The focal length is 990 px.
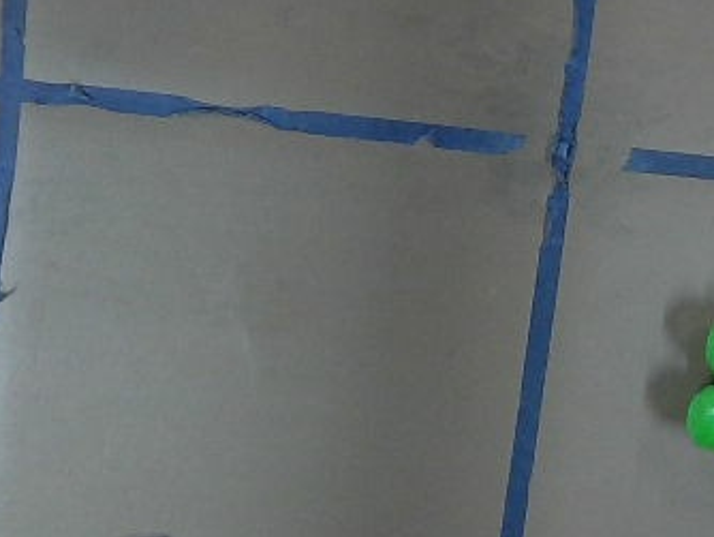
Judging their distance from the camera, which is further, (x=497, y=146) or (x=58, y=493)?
(x=58, y=493)

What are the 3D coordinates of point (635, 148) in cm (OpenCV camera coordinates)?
(12.1, -5.2, 42.5)

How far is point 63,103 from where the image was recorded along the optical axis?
0.426m

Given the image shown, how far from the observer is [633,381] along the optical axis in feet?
1.453

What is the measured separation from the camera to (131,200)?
0.433 metres

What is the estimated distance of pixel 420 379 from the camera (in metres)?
0.445

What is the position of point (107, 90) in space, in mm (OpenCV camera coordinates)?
(-106, -76, 424)

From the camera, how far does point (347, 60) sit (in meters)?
0.420

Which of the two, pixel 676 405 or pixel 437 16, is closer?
pixel 437 16

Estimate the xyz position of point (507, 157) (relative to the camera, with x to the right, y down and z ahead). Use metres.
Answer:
(0.065, -0.048, 0.427)

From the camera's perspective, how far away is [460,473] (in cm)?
45.2

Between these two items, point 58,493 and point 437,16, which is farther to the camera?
point 58,493

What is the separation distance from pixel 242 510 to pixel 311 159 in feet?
0.527

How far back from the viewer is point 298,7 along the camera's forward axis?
417 millimetres

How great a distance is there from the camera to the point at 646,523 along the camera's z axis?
1.492 ft

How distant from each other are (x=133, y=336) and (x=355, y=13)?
17.1 cm

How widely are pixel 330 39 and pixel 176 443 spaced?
191 mm

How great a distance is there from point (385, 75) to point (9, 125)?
16.2 cm

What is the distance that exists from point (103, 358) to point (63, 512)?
2.87 inches

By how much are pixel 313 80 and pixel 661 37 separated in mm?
151

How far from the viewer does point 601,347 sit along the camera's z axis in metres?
0.440
